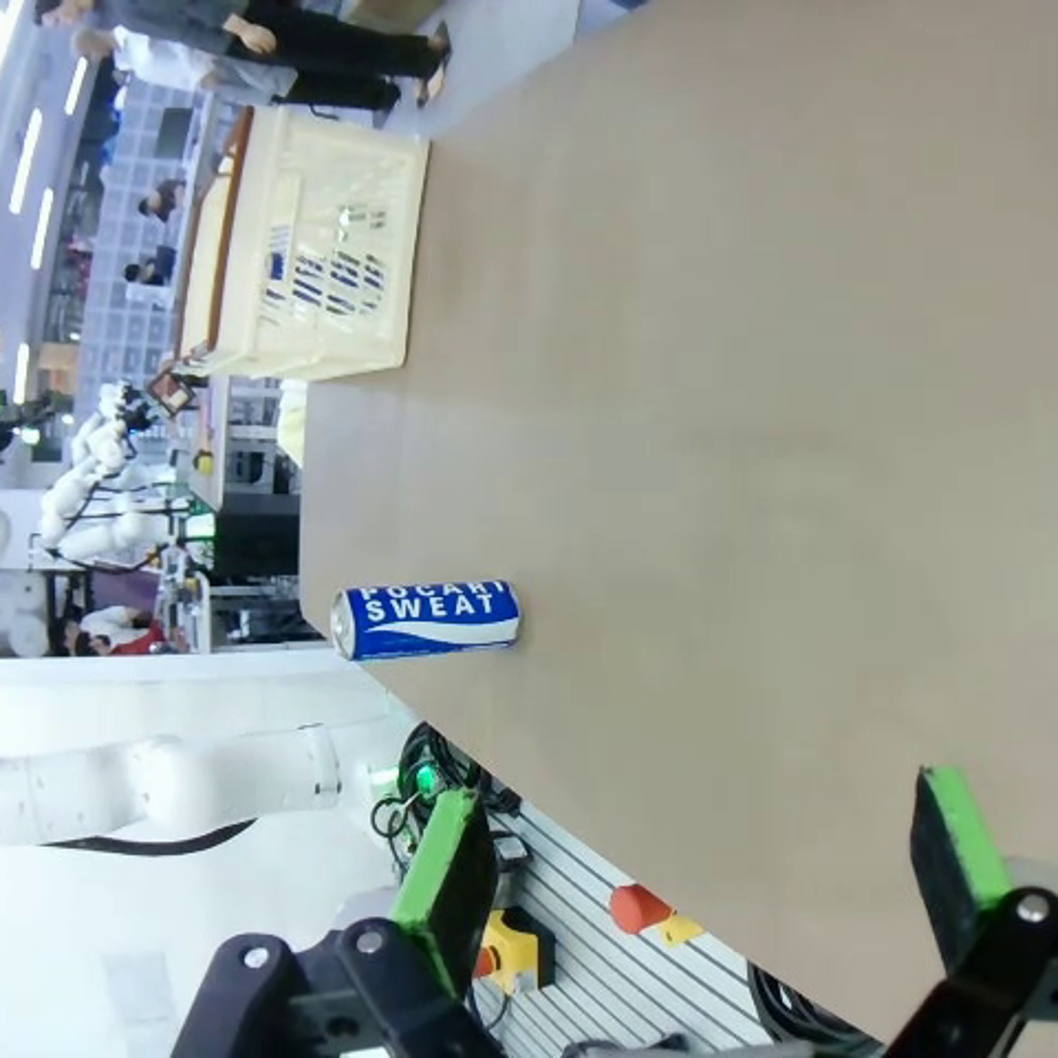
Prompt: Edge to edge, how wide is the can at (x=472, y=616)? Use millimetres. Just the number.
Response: 46

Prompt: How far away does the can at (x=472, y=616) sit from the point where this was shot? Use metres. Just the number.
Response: 0.524

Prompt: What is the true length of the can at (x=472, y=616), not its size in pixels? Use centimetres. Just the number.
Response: 12.6

